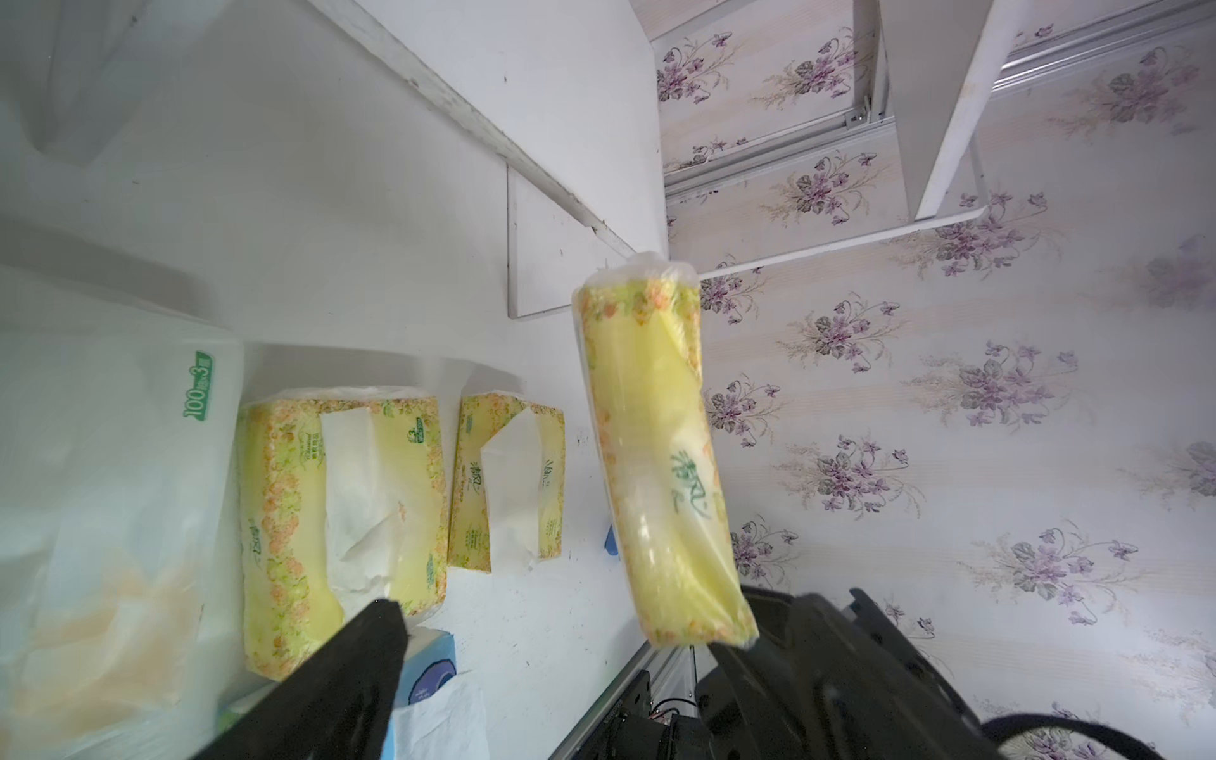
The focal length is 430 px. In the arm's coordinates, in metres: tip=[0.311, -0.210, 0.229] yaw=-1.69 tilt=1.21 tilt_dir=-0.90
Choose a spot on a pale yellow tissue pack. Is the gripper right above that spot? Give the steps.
Pale yellow tissue pack: at (639, 302)
Going straight down, the gripper lands at: (181, 554)
Offset right in the picture ≈ 0.019 m
Offset up in the picture ≈ 0.077 m
Picture right, in the arm's axes = (cos(yaw), sin(yaw)) = (cos(-1.69), sin(-1.69)) = (-0.119, -0.993)
Picture up, in the arm's axes = (-sin(yaw), cos(yaw)) = (0.993, -0.119)
Move = offset right × picture right + offset up × picture up = 0.019 × (-0.119, -0.993) + 0.077 × (0.993, -0.119) = (0.074, -0.028) m
Goal = tip + move = (0.311, -0.210) + (0.074, -0.028) = (0.385, -0.238) m
Length of the move = √(0.074² + (-0.028)²) = 0.079 m
Lined up (within 0.02 m)? 0.079 ≥ 0.02, so no
